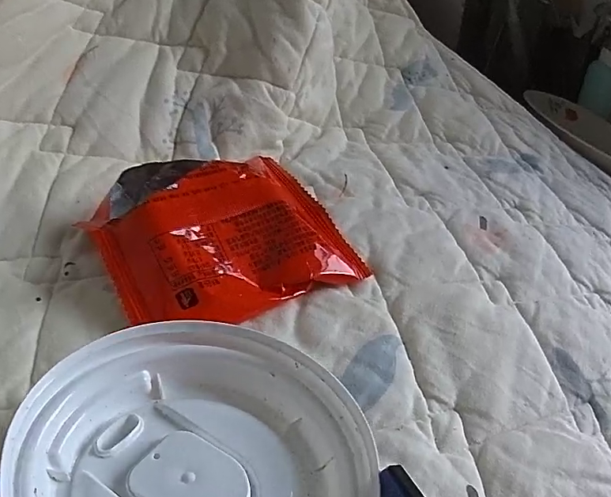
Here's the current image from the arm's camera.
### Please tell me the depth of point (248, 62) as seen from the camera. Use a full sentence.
The camera is separated from point (248, 62) by 11.3 in.

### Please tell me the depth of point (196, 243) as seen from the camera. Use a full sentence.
The camera is separated from point (196, 243) by 7.6 in.

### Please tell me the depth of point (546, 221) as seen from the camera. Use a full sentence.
The camera is separated from point (546, 221) by 12.3 in.

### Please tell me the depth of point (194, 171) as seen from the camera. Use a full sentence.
The camera is separated from point (194, 171) by 8.3 in.

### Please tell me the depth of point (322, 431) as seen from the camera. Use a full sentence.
The camera is separated from point (322, 431) by 4.6 in.

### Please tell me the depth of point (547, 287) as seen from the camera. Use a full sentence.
The camera is separated from point (547, 287) by 9.9 in.

